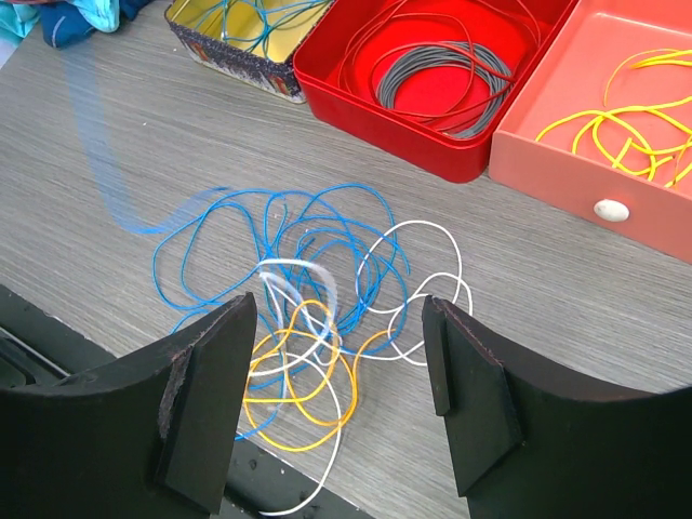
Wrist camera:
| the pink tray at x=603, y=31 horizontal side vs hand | right |
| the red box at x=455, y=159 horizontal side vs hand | right |
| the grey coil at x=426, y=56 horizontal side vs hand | right |
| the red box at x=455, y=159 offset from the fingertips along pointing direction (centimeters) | 18.5 |
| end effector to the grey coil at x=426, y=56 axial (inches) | 12.5 |
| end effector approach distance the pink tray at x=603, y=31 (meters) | 0.310 |
